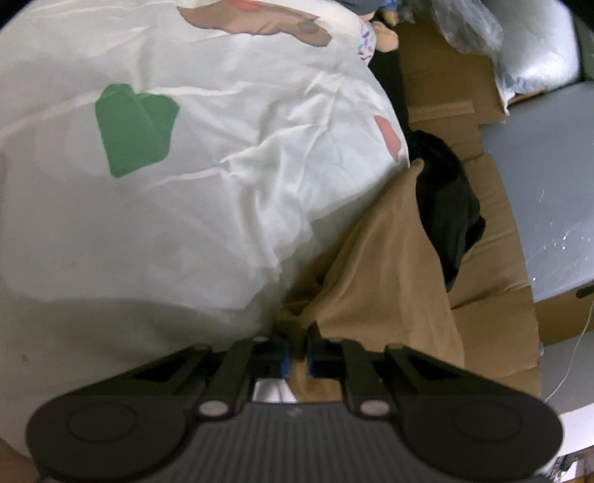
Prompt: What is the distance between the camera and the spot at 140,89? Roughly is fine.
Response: It's 12 cm away.

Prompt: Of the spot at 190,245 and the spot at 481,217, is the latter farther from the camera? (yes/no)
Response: Yes

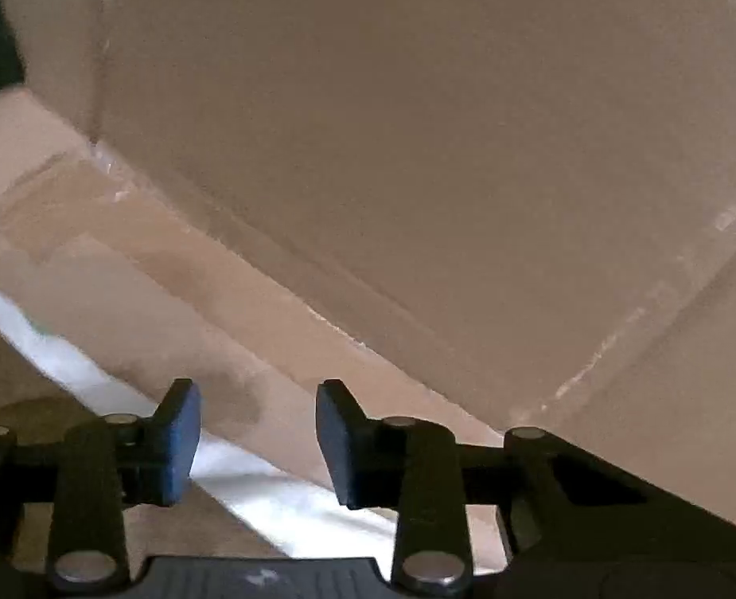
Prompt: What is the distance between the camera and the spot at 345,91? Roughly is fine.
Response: It's 17 cm away.

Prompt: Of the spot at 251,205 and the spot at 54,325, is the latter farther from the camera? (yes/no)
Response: No

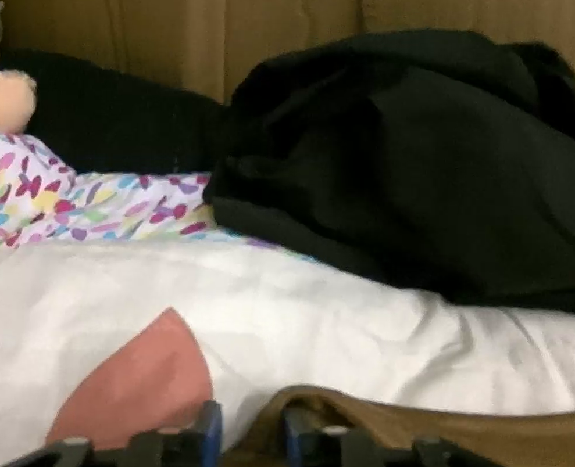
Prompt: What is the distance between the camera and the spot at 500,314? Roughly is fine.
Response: It's 23 cm away.

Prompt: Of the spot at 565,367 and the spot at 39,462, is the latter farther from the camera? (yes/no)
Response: No

